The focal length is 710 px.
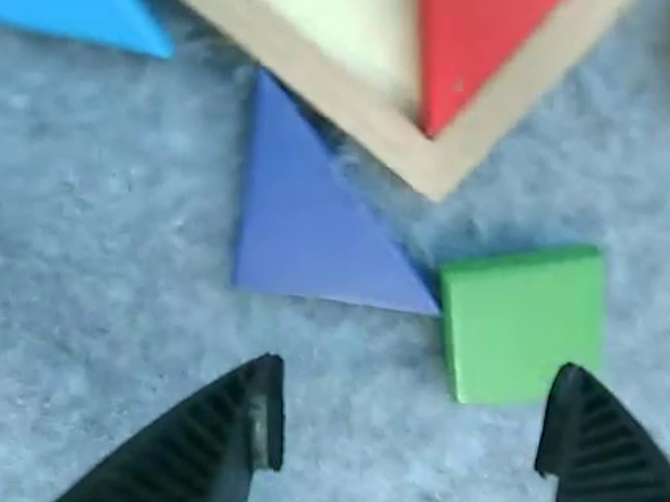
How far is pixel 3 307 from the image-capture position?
170 millimetres

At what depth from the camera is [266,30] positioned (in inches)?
5.31

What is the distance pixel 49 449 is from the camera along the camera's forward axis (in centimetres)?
18.6

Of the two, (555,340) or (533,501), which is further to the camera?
(533,501)

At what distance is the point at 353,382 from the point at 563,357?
0.164 feet

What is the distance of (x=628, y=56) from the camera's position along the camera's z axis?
14.4 centimetres

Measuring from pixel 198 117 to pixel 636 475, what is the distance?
10.6 cm

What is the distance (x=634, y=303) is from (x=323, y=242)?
0.243 ft

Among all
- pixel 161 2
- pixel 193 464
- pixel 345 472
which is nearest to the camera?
pixel 193 464

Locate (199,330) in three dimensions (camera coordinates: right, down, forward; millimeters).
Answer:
(-32, 19, 171)

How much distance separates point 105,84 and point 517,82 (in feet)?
0.28

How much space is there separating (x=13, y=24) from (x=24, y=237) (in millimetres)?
49

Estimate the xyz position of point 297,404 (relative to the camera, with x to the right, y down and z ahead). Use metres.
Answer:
(-0.009, 0.039, 0.179)

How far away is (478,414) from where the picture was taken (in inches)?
7.07

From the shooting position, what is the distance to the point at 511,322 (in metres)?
0.16

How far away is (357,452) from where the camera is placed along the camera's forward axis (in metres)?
0.18

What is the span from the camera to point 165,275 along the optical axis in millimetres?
166

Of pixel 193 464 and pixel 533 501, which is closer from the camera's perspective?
pixel 193 464

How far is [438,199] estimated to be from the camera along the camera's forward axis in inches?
5.82

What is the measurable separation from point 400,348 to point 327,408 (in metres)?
0.03

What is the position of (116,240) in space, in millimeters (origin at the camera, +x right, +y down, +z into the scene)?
(-50, -2, 162)

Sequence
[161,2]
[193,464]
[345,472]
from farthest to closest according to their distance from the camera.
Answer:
[345,472] > [161,2] > [193,464]

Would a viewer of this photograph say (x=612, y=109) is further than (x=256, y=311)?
No
